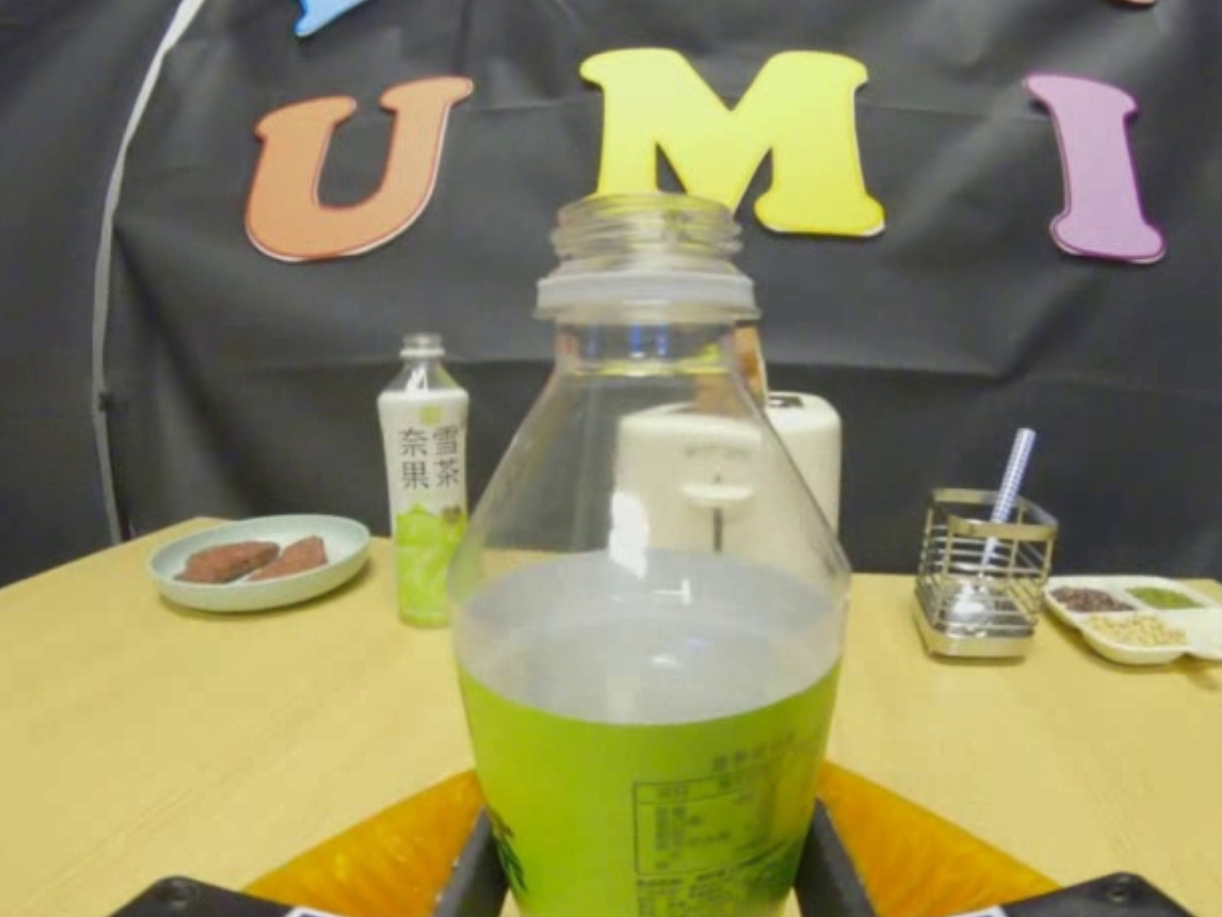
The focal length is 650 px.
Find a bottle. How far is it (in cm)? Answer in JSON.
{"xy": [652, 576], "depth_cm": 8.9}
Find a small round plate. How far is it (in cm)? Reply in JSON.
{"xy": [250, 592], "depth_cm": 41.7}
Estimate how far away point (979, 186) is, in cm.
53.2
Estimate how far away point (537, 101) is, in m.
0.57
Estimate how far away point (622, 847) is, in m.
0.09
